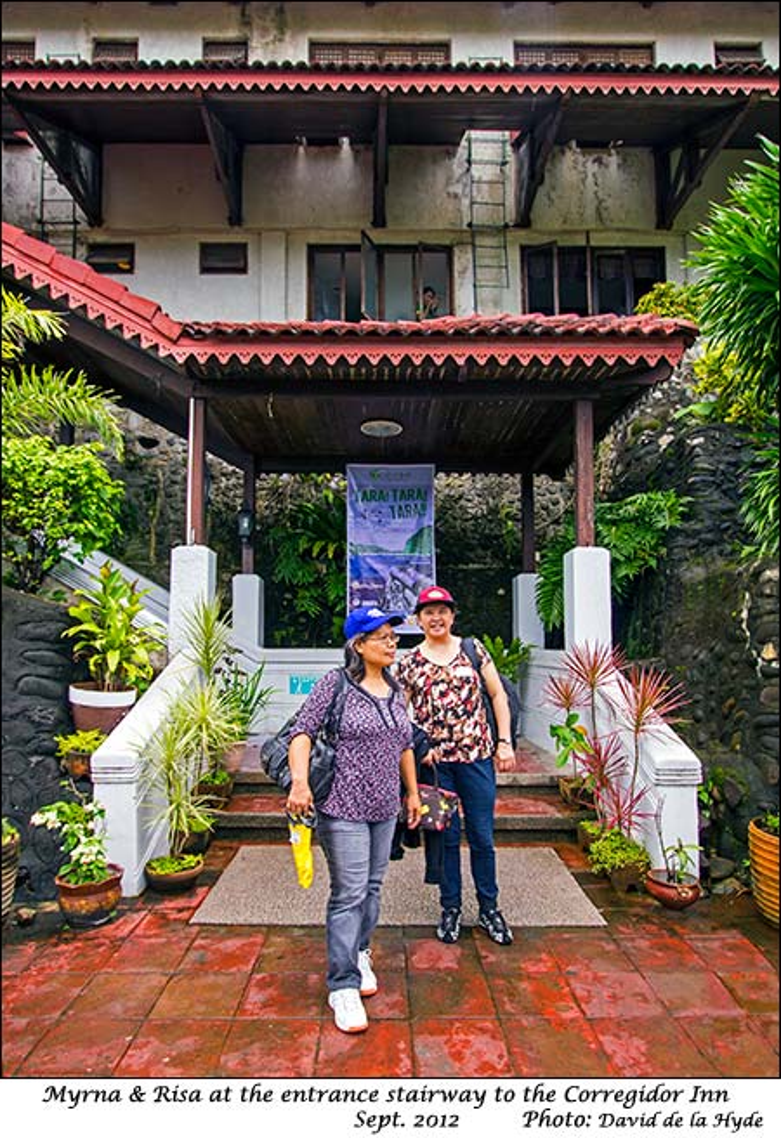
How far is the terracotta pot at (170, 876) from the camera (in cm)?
426.6
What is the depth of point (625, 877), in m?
4.316
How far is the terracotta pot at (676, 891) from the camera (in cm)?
409.4
